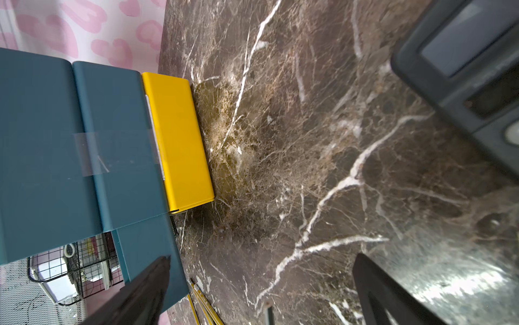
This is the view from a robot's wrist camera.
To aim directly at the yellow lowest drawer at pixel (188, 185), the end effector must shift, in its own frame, down.
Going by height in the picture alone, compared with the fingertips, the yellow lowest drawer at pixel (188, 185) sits higher.
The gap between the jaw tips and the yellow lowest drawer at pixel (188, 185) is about 20.5 cm.
